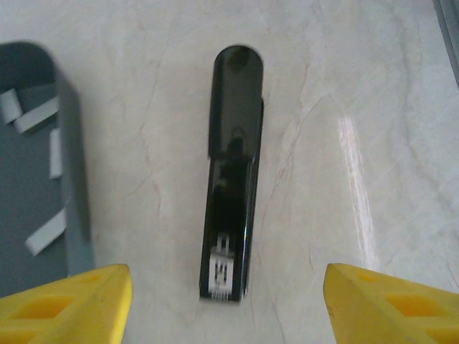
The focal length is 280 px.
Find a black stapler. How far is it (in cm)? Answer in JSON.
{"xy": [232, 180], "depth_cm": 16.5}
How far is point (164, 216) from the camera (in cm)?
20.1
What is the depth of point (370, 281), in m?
0.076
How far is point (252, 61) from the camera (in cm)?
15.4
